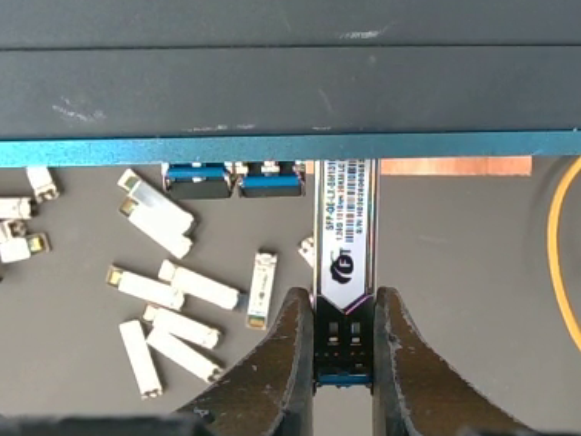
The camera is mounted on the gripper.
**Question:** Based on this photo, what's the distance between the surface at (358, 128) and the surface at (521, 304)?
**Answer:** Approximately 35.0 centimetres.

**Question:** Give the depth of the surface at (521, 304) relative to the camera.
**Answer:** Maybe 41.5 centimetres.

**Question:** What's the as-the-crow-flies distance from the surface at (39, 125) to the surface at (475, 235)?
**Answer:** ~34.6 centimetres

**Question:** Please tell me the depth of the surface at (320, 100) as seen from the camera.
**Answer:** The depth is 11.0 centimetres.

**Question:** What's the camera depth reading for the surface at (566, 49)?
**Answer:** Roughly 10.6 centimetres.

**Question:** Order the surface at (475, 235) and the surface at (39, 125) by distance to the camera: which is closest?
**Answer:** The surface at (39, 125) is the nearer one.

